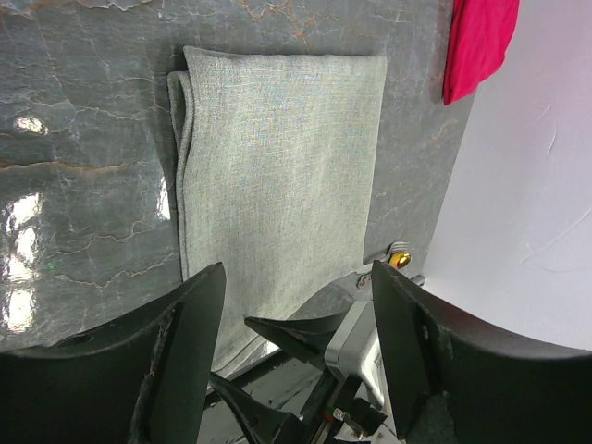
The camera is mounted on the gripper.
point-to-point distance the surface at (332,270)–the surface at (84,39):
34.2 centimetres
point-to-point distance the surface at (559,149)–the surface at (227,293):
74.2 centimetres
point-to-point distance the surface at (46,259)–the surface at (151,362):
13.6 centimetres
